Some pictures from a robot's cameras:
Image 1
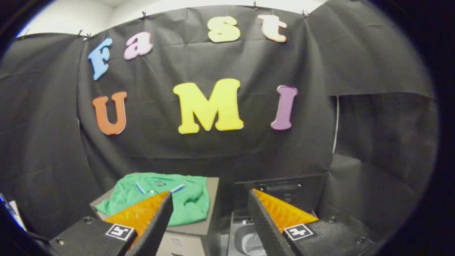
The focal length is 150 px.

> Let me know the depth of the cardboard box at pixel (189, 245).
The cardboard box at pixel (189, 245) sits 280 mm from the camera.
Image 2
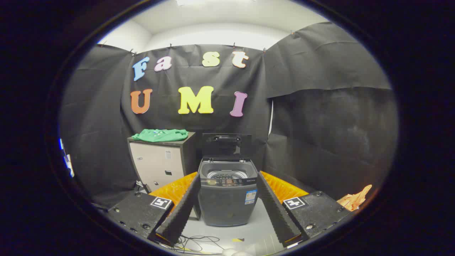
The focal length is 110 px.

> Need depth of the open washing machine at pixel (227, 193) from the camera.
The open washing machine at pixel (227, 193) is at a depth of 532 mm.
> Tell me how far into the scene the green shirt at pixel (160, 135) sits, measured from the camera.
Looking through the camera, the green shirt at pixel (160, 135) is about 585 mm away.
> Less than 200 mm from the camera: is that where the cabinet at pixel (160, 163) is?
no
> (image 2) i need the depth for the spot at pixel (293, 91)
The z-distance from the camera to the spot at pixel (293, 91) is 769 mm.
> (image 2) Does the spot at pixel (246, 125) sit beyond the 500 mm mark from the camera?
yes
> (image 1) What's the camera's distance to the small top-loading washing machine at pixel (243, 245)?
The distance between the lens and the small top-loading washing machine at pixel (243, 245) is 419 mm.
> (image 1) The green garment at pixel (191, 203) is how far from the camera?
The camera sees the green garment at pixel (191, 203) at a depth of 338 mm.
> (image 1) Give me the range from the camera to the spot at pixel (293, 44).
The spot at pixel (293, 44) lies at roughly 760 mm from the camera.
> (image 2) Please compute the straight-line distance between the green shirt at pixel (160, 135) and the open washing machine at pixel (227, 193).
A string stretched from the green shirt at pixel (160, 135) to the open washing machine at pixel (227, 193) would measure 541 mm.
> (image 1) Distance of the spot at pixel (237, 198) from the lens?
The camera's distance to the spot at pixel (237, 198) comes out to 511 mm.
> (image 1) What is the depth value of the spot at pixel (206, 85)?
The spot at pixel (206, 85) is at a depth of 775 mm.
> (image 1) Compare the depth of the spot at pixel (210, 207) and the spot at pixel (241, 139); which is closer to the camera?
Comparing the spot at pixel (210, 207) and the spot at pixel (241, 139), the smaller distance from the camera belongs to the spot at pixel (210, 207).
